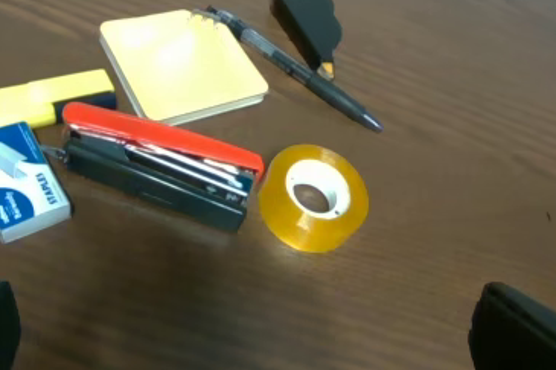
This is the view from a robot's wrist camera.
Of the two ends of the x-interval covering the tape roll and the red-and-black stapler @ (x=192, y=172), which, right or left, is set by the red-and-black stapler?
A) right
B) left
Answer: B
Which side of the photo, bottom or top, should a crop start from so that the yellow spiral-bound notebook disappears before the red-and-black stapler?
A) bottom
B) top
Answer: B
Putting the tape roll into the spot the yellow spiral-bound notebook currently occupies means moving it which way in the image, left or right?
A) left
B) right
Answer: A
